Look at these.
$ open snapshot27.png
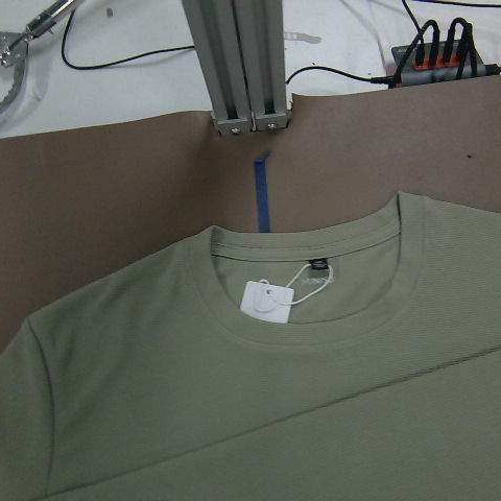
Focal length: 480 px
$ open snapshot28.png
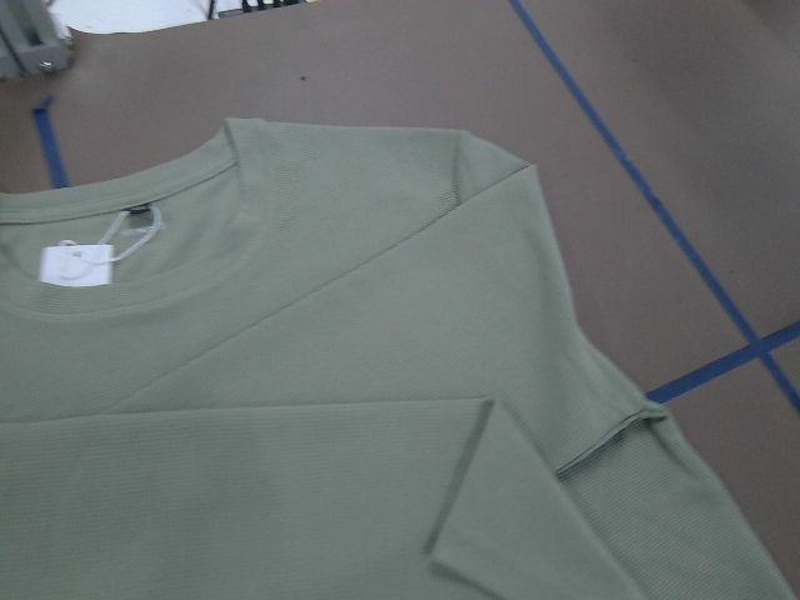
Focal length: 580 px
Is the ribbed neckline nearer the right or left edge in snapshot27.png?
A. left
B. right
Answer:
B. right
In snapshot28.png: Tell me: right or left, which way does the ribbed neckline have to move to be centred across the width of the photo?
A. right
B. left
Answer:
A. right
